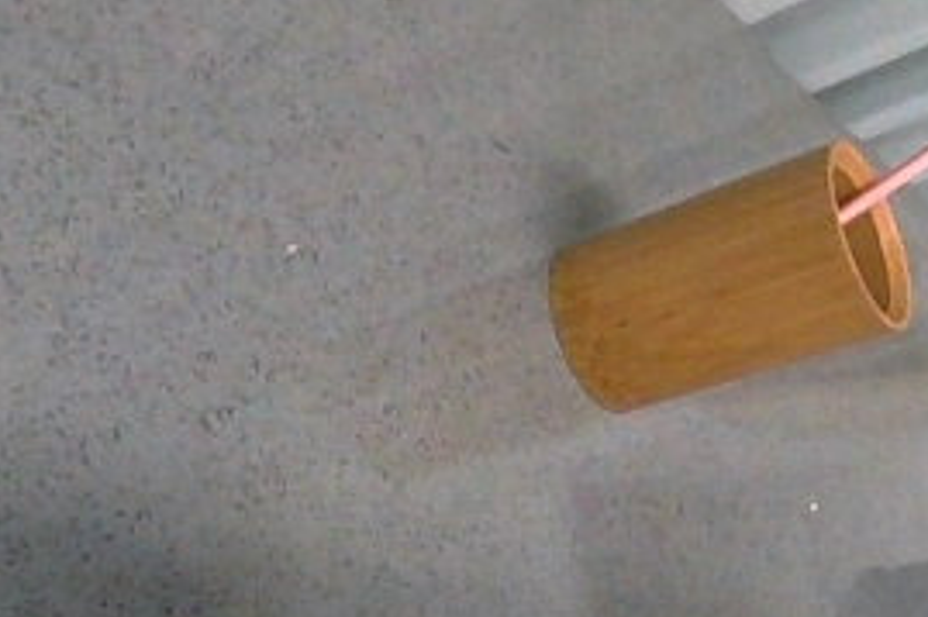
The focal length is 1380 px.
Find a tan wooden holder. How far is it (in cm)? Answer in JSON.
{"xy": [743, 280], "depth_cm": 53.3}
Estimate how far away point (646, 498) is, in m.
0.611
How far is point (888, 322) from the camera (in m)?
0.537
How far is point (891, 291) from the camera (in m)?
0.547
